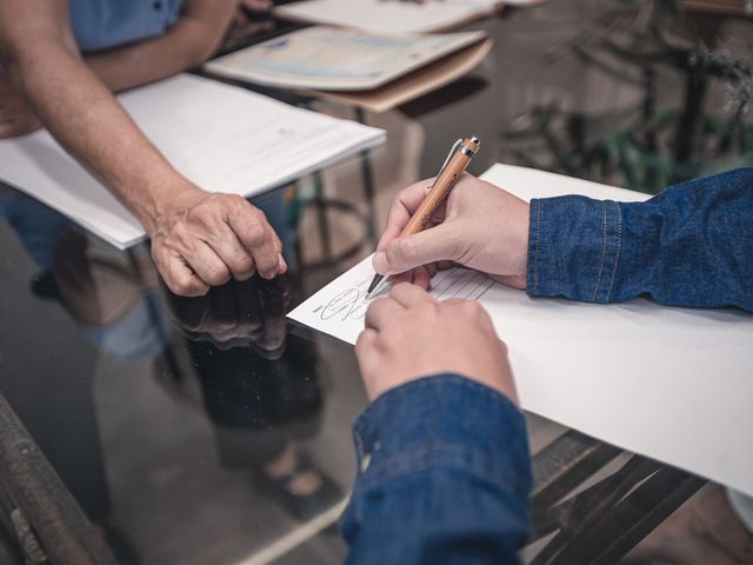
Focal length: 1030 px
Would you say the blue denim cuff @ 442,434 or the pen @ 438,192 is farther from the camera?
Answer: I'd go with the pen.
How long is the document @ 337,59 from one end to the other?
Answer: That's around 0.302 metres.
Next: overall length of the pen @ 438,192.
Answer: Roughly 0.138 metres at its longest.
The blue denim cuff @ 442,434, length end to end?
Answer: It comes to about 0.096 metres.
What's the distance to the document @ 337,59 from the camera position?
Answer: 1.114 metres.
